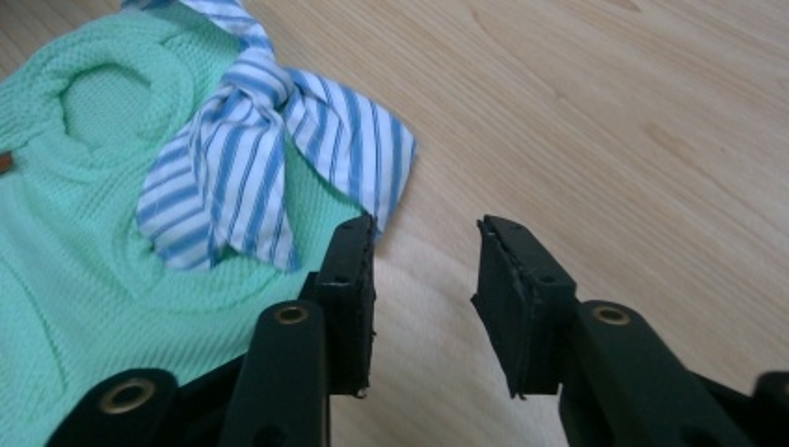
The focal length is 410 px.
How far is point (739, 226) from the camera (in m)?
0.145
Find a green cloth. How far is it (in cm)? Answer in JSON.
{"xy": [105, 313], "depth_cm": 13.4}
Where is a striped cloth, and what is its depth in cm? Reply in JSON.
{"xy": [213, 203], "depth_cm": 13.2}
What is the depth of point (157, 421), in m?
0.051
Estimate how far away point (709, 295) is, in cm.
13.7
